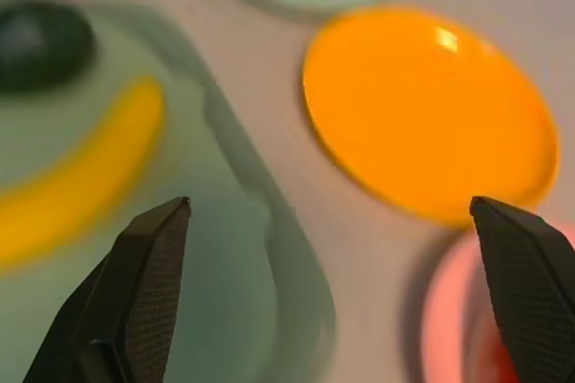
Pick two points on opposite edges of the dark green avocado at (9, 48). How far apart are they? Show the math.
Real size: about 5.2 cm
Opposite edges: (8, 3), (12, 94)
Size in the image = sqrt((12 - 8)^2 + (94 - 3)^2) = 91 px
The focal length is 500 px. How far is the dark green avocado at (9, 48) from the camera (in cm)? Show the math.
Depth = focal length * real size / size in the image = 500 * 5.2 / 91 = 28.6 cm
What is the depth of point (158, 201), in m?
0.29
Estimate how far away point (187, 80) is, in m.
0.34
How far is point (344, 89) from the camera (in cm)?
35.4
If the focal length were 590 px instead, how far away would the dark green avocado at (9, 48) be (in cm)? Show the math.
Depth = focal length * real size / size in the image = 590 * 5.2 / 91 = 33.7 cm
